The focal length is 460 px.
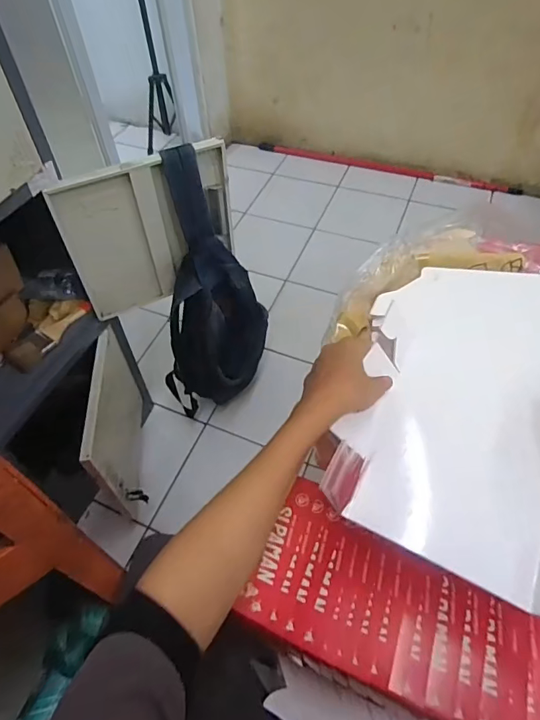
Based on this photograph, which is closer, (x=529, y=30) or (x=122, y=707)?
(x=122, y=707)

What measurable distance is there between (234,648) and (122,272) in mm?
655

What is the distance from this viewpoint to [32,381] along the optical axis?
0.84 metres

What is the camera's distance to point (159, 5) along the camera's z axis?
1.48m

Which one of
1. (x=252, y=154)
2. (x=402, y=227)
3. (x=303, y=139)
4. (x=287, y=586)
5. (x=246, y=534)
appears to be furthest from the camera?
(x=252, y=154)

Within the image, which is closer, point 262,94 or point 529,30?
point 529,30

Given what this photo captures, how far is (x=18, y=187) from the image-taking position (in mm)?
649

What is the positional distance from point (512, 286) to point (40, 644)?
0.81 meters

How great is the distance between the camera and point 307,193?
1703 mm

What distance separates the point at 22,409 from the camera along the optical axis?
835 mm

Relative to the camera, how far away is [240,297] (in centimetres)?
101.8

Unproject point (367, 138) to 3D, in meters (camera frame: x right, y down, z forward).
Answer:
(0.399, -0.915, 1.828)

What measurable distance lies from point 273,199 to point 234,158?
2.027 feet

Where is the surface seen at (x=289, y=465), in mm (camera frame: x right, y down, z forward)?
(16, 87, 396)

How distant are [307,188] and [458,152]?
2.021 feet

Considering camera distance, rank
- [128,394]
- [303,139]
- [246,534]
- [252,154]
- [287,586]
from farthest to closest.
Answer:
1. [252,154]
2. [303,139]
3. [128,394]
4. [287,586]
5. [246,534]

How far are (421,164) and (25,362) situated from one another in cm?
166.5

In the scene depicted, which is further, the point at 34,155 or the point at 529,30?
the point at 529,30

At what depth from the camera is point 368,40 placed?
1587 mm

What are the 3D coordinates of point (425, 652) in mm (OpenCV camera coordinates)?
(157, 294, 502)

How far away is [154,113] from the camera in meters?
1.86

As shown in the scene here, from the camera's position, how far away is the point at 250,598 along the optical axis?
53.2 cm

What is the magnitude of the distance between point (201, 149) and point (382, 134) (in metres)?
1.27
